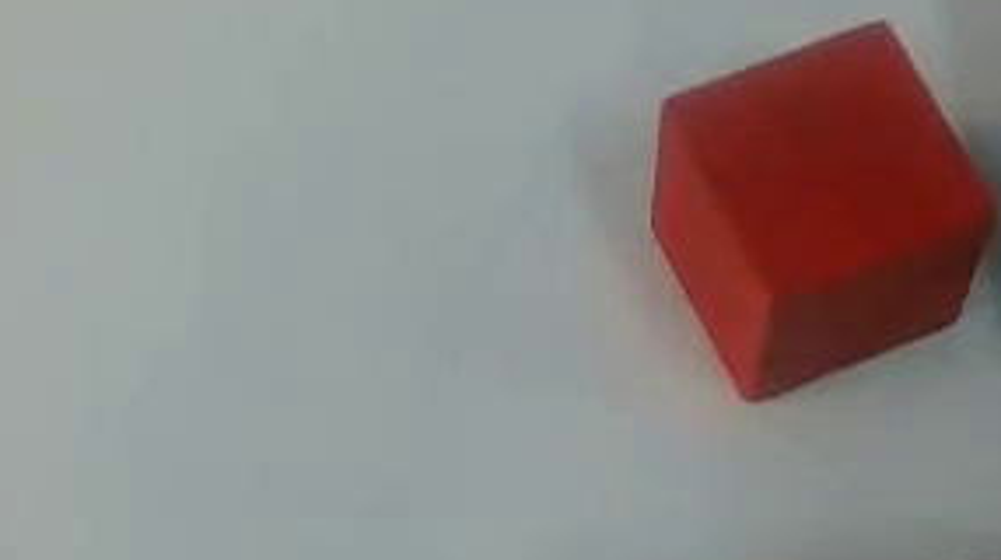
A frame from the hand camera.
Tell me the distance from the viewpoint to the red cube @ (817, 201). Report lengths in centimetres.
Approximately 40.9 cm.
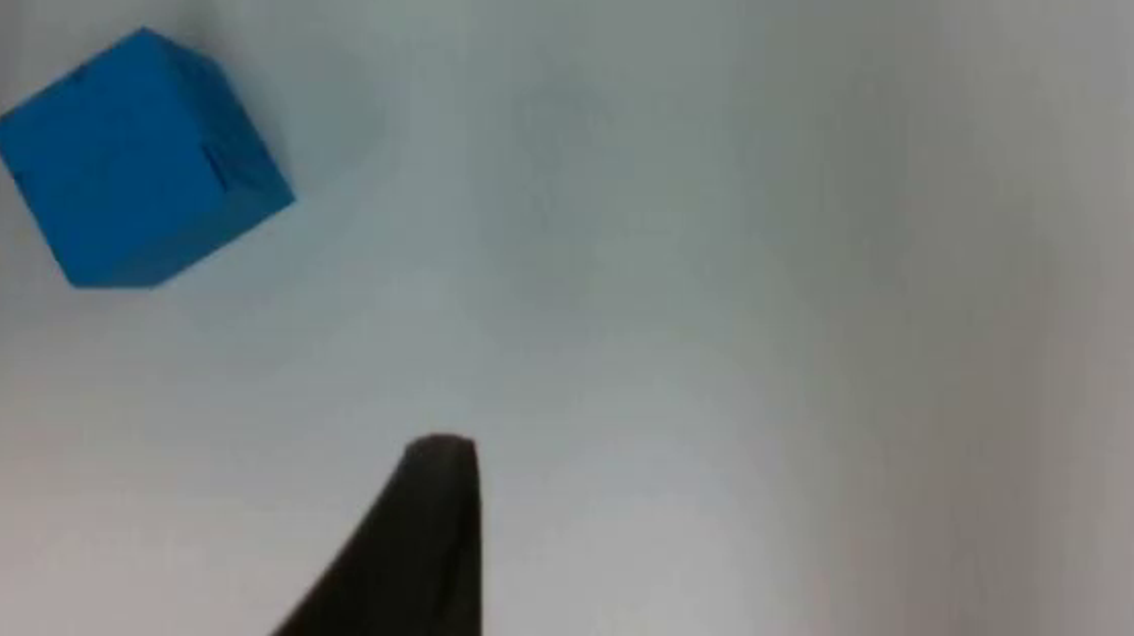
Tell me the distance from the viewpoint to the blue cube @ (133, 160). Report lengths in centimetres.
Approximately 31.5 cm.
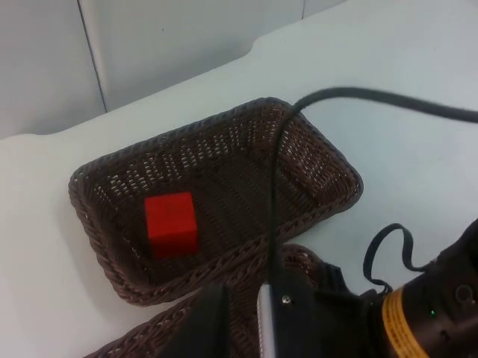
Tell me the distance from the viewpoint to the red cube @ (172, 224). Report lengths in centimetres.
Approximately 46.8 cm.
